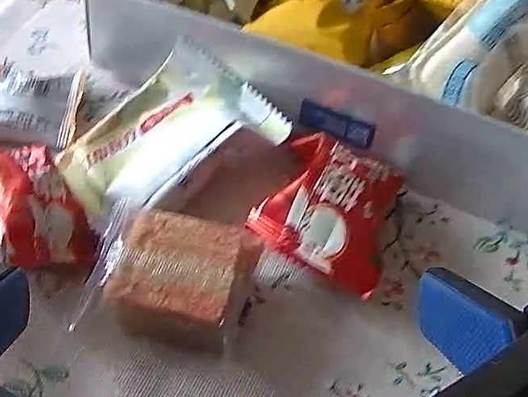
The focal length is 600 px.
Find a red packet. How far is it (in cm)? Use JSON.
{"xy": [327, 218], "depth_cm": 18.8}
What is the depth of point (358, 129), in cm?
23.1
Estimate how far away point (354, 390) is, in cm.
16.8
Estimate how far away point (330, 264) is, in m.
0.186
